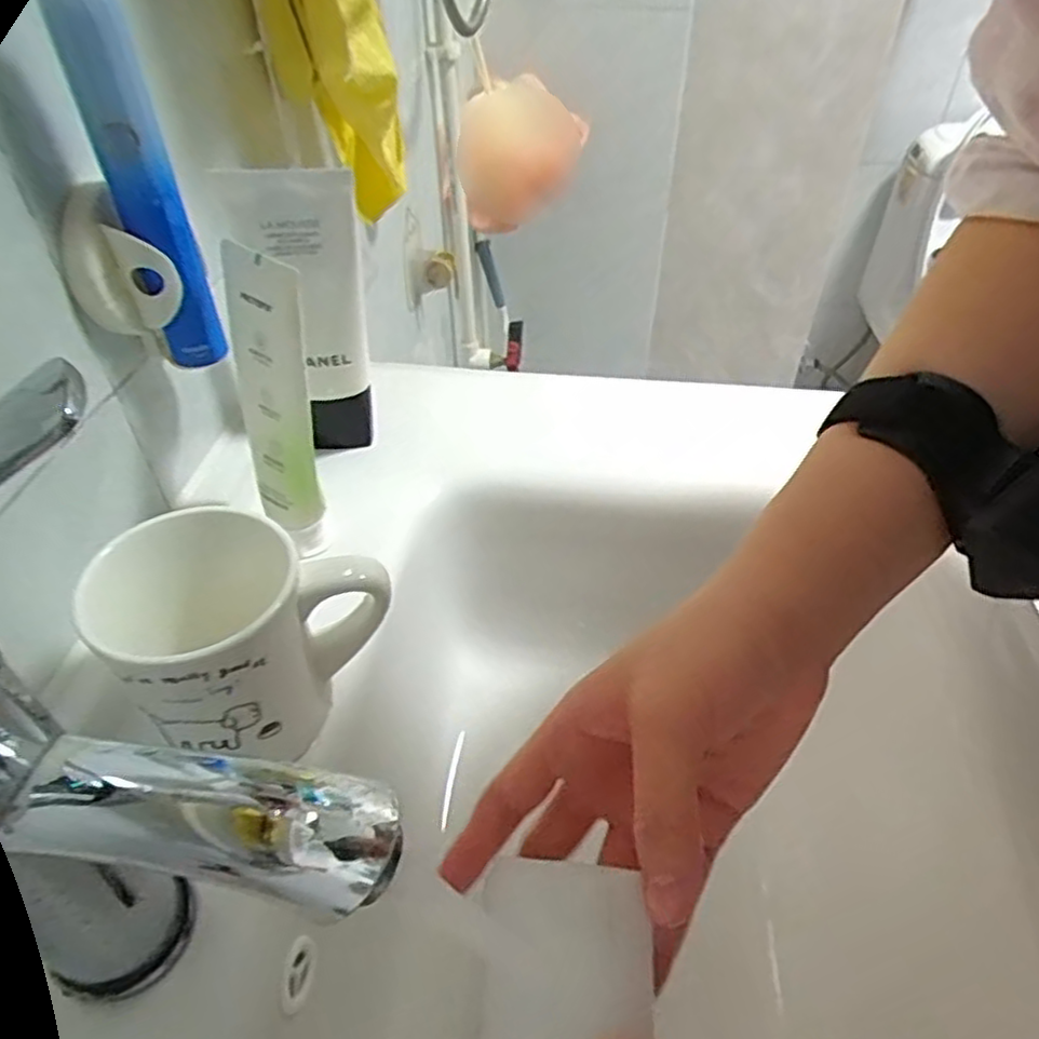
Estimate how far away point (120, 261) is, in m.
0.321
